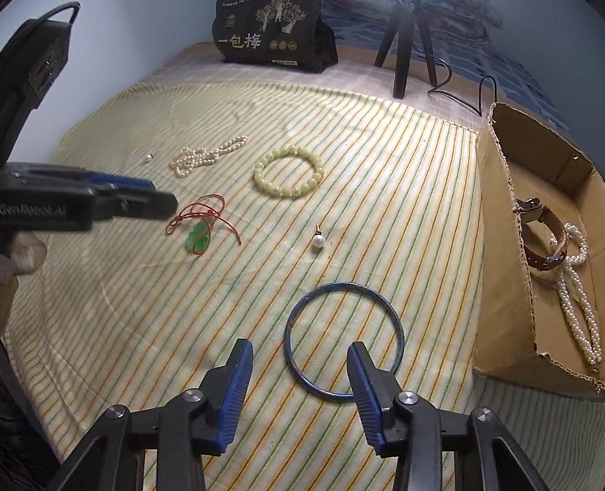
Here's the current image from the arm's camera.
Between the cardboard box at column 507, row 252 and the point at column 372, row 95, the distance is 11 inches.
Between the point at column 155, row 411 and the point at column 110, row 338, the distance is 5 inches.
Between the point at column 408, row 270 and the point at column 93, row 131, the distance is 20 inches.
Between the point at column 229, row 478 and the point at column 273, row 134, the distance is 11 inches.
